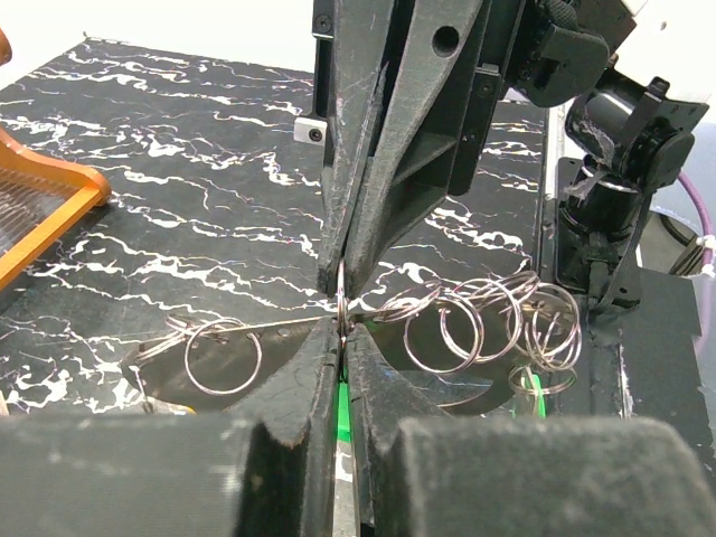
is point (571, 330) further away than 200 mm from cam yes
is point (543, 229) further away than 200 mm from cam yes
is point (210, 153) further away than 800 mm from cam no
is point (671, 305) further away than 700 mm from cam no
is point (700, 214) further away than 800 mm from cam no
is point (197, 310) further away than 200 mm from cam yes
